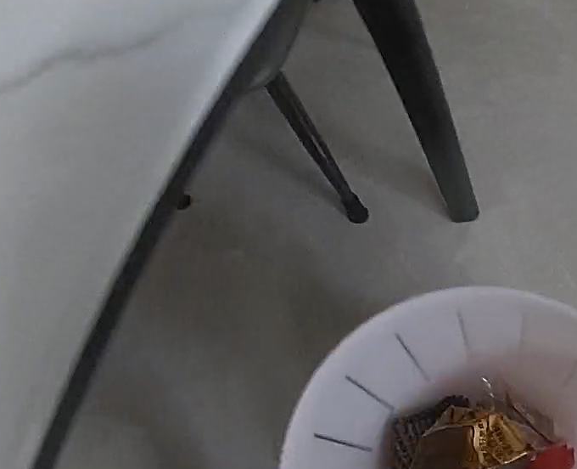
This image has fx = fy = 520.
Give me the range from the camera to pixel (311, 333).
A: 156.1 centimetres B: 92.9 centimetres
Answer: B
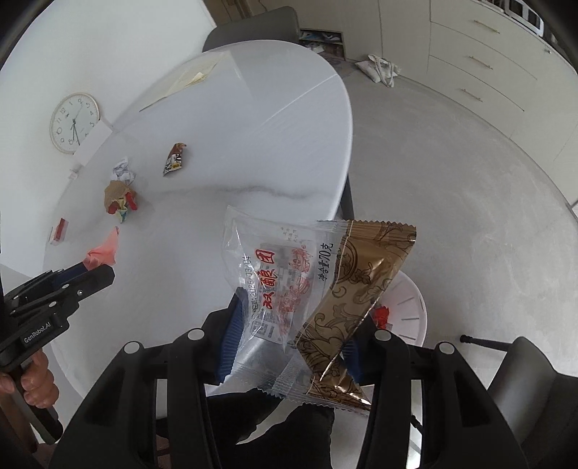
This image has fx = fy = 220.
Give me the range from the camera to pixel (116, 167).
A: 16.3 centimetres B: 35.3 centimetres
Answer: B
